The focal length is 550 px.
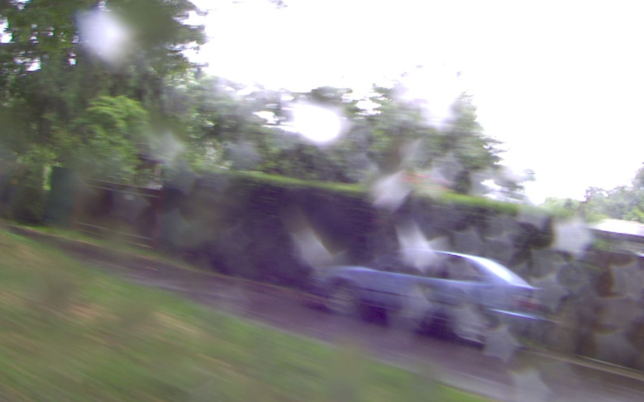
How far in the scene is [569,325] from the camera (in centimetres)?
947

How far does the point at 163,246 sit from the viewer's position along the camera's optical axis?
1594cm

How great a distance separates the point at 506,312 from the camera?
27.2 feet

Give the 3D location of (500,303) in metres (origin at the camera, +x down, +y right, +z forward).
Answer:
(1.52, 2.77, 8.36)

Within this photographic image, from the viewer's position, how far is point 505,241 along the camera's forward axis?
10151mm

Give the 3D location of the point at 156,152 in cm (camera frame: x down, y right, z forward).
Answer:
(-210, -739, 2551)

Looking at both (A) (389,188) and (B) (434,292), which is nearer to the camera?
(B) (434,292)

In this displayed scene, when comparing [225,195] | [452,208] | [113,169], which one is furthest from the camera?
[113,169]

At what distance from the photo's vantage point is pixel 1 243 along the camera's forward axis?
8.75 metres

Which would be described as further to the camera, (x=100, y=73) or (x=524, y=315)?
(x=100, y=73)

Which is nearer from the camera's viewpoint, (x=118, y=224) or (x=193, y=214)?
(x=193, y=214)

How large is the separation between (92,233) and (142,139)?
503cm

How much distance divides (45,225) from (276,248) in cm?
993

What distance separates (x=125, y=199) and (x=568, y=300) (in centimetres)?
1286

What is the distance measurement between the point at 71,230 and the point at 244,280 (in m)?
8.00

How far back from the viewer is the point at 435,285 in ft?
29.3

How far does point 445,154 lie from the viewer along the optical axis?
1502cm

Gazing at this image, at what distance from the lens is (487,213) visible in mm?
10410

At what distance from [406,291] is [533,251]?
2.60m

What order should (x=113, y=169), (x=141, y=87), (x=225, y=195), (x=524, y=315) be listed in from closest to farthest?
(x=524, y=315) < (x=225, y=195) < (x=113, y=169) < (x=141, y=87)

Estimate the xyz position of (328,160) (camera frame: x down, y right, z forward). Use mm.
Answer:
(-959, 180, 13528)

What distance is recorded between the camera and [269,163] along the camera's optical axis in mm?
17476

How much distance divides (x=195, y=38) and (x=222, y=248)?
4927 mm
